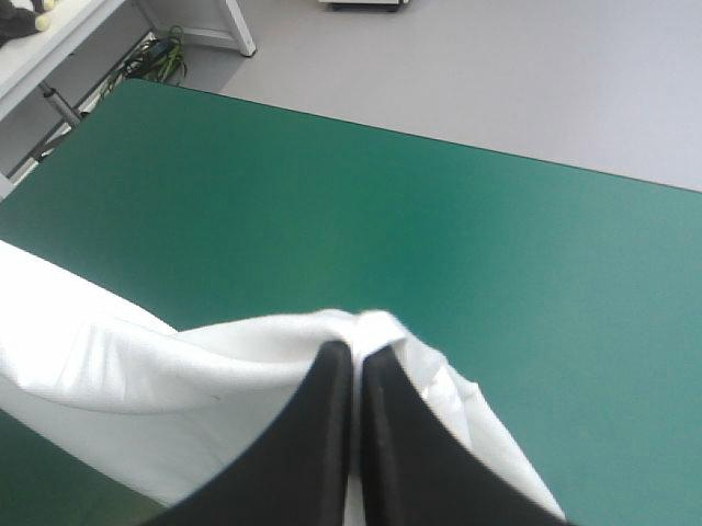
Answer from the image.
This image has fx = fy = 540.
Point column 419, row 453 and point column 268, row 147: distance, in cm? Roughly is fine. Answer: roughly 74 centimeters
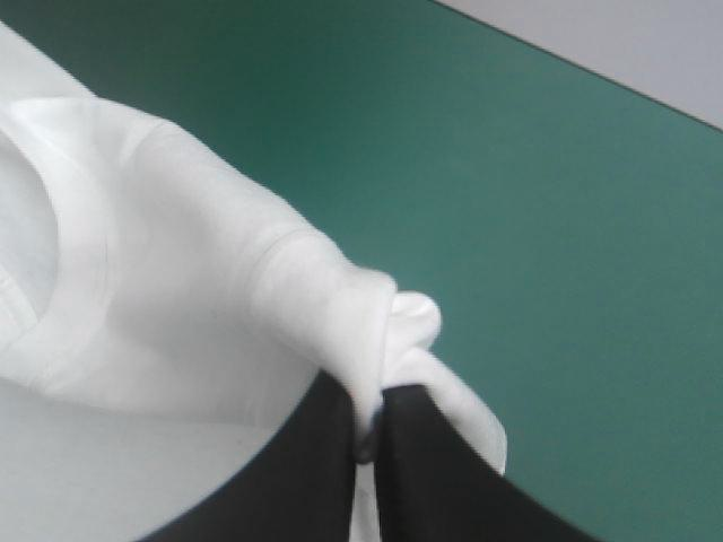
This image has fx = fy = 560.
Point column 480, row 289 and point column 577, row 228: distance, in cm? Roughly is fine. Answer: roughly 7 centimeters
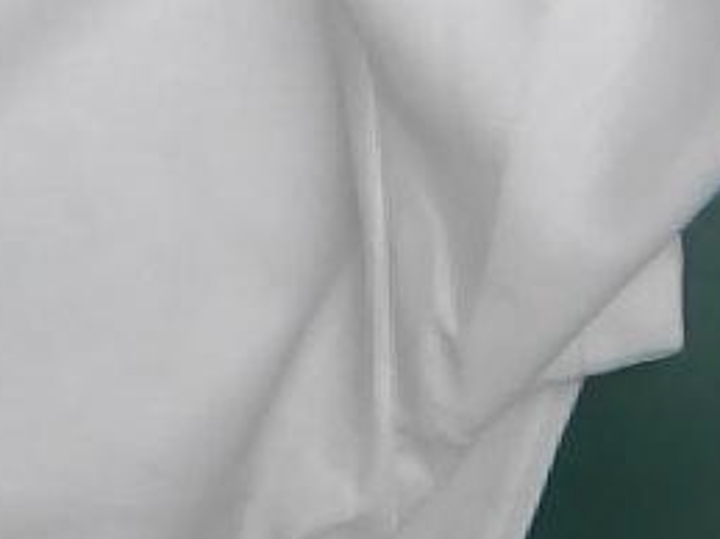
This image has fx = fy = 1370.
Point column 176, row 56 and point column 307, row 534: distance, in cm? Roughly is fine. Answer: roughly 8 centimeters
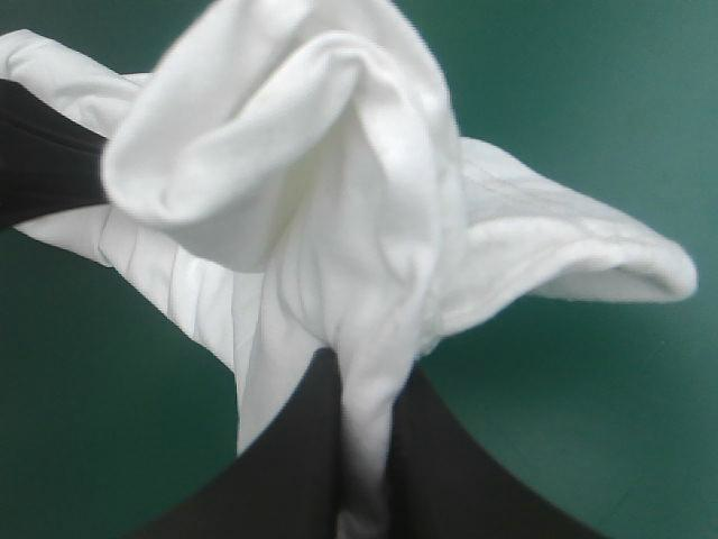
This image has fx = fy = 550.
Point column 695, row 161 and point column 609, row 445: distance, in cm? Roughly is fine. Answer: roughly 13 centimeters
